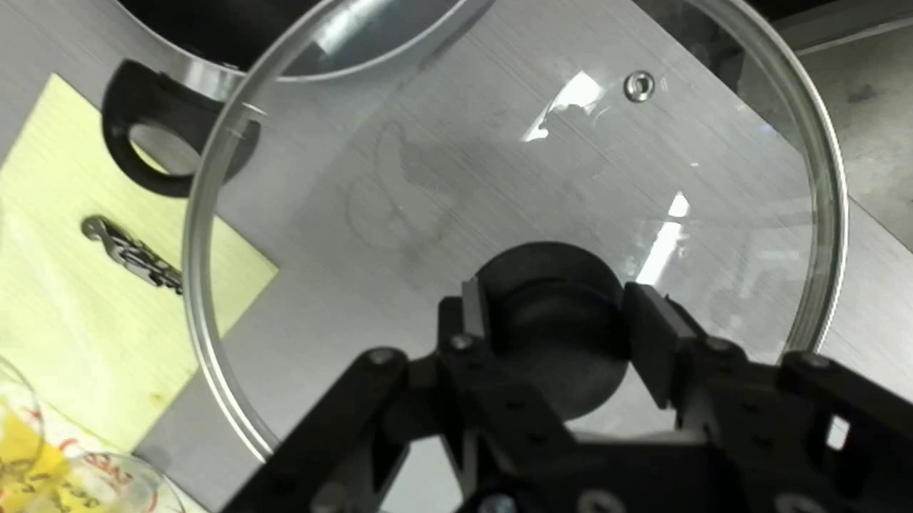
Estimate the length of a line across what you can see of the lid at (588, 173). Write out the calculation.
Physical size ~ 25.3 cm
Opposite edges: (184, 250), (831, 128)
Size in the image = sqrt((831 - 184)**2 + (250 - 128)**2) = 658 px
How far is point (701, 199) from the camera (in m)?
0.351
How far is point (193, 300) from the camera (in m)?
0.205
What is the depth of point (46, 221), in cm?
42.9
